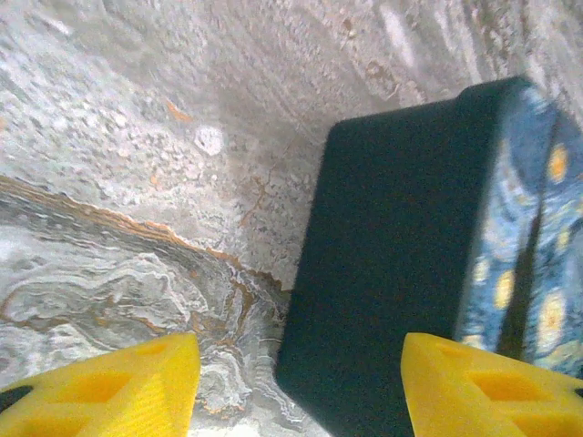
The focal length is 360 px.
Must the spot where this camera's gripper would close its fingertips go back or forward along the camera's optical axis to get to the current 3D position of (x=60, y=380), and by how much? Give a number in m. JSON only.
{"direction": "back", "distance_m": 0.026}

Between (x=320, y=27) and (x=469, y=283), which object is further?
(x=320, y=27)

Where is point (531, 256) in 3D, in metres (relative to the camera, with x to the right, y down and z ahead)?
(0.073, 0.011, 0.109)

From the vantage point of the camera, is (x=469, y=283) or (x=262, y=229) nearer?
(x=469, y=283)

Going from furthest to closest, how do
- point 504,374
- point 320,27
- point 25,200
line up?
point 320,27, point 25,200, point 504,374

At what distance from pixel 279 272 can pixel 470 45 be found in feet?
0.596

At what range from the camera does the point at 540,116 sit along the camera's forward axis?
0.100 m

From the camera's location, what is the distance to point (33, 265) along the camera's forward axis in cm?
10.1

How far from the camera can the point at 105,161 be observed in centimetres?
11.0

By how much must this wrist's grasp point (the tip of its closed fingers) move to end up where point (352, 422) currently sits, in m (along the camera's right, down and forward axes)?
(0.016, 0.026, 0.012)

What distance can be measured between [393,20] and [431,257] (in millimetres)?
134

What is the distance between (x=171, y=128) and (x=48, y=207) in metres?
0.044

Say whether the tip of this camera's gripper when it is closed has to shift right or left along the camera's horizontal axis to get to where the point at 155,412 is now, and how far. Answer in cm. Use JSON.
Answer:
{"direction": "left", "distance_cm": 2.8}

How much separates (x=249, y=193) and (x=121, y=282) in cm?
5.4

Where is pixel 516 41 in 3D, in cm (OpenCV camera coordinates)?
(15.1, -12.2, 24.3)

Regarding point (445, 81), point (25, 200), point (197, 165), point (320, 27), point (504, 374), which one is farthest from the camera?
point (445, 81)

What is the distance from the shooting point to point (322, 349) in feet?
0.408

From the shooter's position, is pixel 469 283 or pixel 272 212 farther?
pixel 272 212

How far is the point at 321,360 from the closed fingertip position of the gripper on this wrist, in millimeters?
35

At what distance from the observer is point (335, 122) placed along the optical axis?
0.523 ft

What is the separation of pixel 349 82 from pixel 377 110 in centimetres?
2.1

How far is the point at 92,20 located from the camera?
0.105 m

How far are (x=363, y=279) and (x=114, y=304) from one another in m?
0.081

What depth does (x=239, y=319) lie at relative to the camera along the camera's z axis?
140 mm

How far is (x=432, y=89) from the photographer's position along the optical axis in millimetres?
196

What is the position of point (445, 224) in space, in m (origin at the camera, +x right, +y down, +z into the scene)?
(0.041, 0.001, 0.097)

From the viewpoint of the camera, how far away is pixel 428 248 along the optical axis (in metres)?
0.098
